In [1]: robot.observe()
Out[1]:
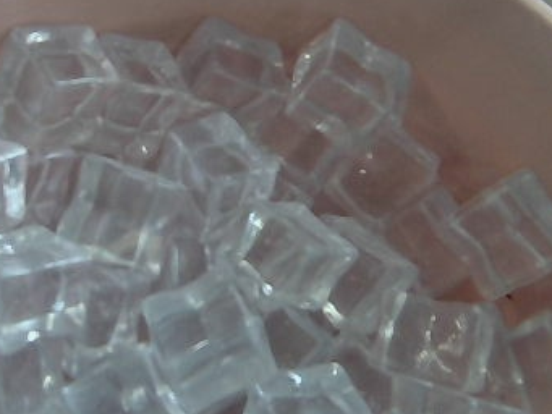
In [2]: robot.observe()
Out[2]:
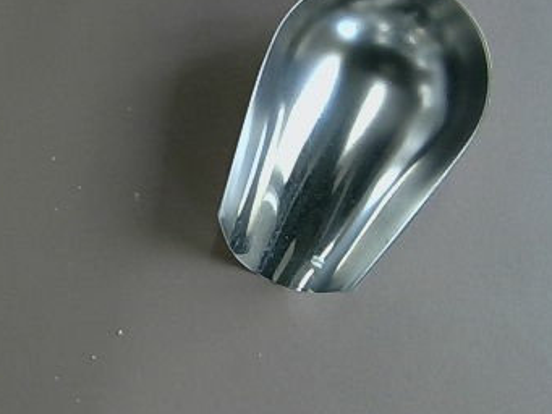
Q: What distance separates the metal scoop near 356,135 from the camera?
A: 13.6 inches.
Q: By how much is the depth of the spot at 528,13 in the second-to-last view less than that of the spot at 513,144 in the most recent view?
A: 8.0 inches.
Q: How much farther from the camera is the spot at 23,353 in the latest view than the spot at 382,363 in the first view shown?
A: 5.5 inches.
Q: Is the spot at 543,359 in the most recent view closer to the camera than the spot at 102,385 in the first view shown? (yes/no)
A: No.
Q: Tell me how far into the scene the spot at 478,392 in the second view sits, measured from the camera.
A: 14.1 inches.
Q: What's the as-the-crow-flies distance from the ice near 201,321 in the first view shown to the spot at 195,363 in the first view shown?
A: 0.4 inches.
